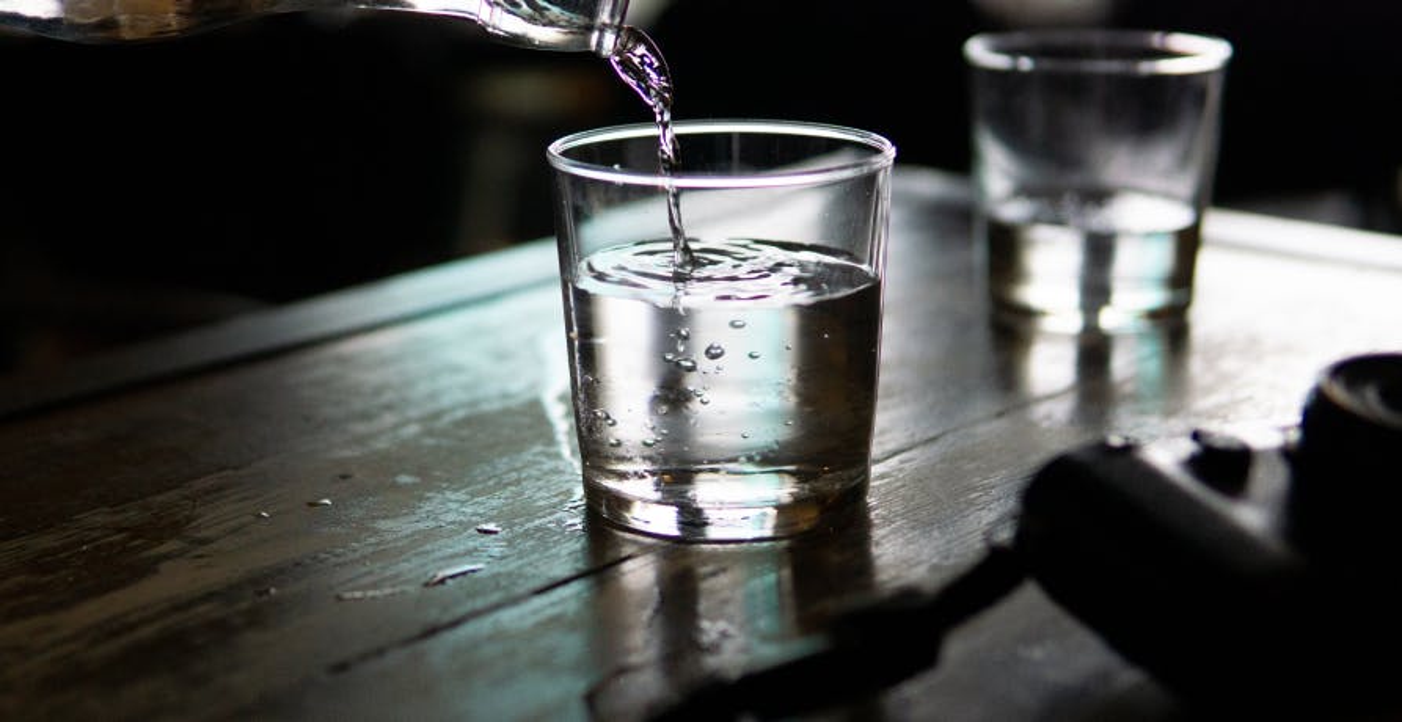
| the glass base near (726,504) depth estimate (meters) | 0.546 |
| depth to point (321,537) (meters) | 0.560 |
| distance from camera to the stream of pouring water (meters) | 0.583 |
